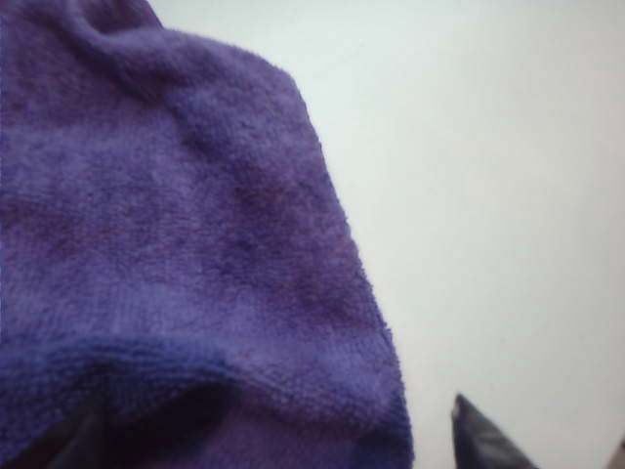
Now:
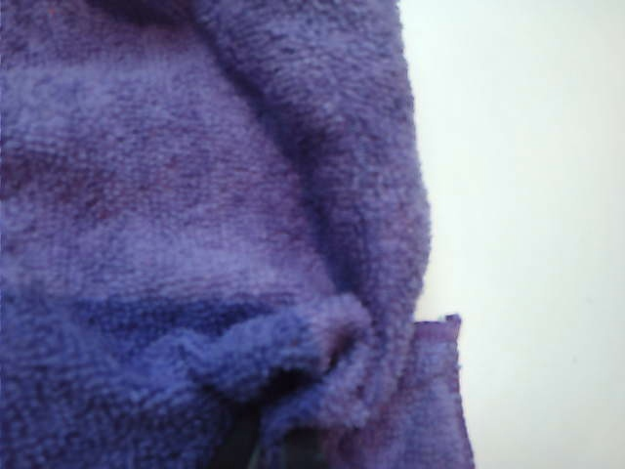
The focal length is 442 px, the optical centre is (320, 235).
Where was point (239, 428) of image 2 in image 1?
on the gripper
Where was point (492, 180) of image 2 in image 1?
[430, 252]
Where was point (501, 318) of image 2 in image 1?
[435, 359]
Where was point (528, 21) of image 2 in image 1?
[460, 129]
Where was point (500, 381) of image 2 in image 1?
[433, 408]
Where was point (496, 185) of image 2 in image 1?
[433, 256]
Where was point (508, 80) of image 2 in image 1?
[443, 175]
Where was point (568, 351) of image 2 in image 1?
[484, 385]
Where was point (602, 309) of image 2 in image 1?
[510, 353]
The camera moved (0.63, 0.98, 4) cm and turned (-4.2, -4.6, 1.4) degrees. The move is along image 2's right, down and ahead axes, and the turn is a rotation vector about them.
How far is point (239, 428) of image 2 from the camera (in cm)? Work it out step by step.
Same point in image 1: it moves with the camera, so can't triangulate
Depth ~ 8.4 cm
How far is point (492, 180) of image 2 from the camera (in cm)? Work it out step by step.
Same point in image 1: (430, 252)
Lens distortion: small
With the camera's turn undone = (430, 252) rotated by (4.2, 4.6, -1.4) degrees = (469, 216)
Shift in y = 216 - 180 = 36 px
Pixels from centre = 216 - 235 = -19 px
Depth = (focal length * move down - pixels from centre * move ahead) / shift = (442 * 0.98 - (-19) * 4) / 36 = (433.16 - (-76)) / 36 = 509.16 / 36 = 14.1 cm
